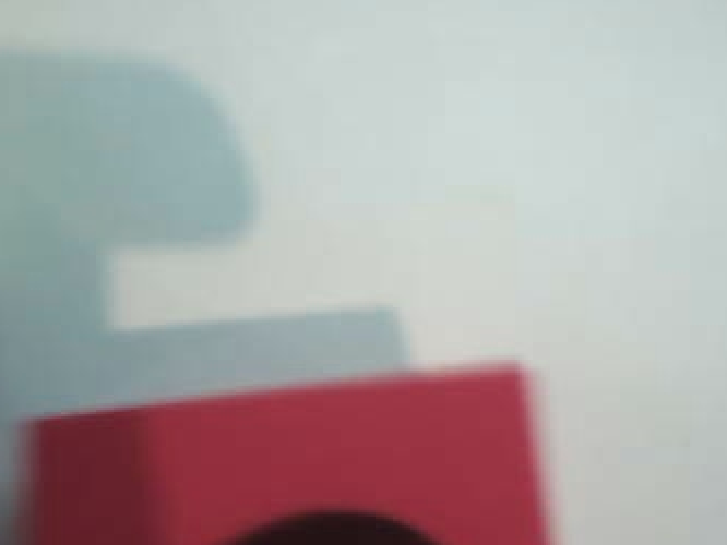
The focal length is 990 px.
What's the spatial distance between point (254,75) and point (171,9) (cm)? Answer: 1.5
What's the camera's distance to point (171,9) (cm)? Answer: 15.6
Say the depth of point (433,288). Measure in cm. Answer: 15.8
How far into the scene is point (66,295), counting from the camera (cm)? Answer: 14.7
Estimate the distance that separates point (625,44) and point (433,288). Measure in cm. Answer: 5.7
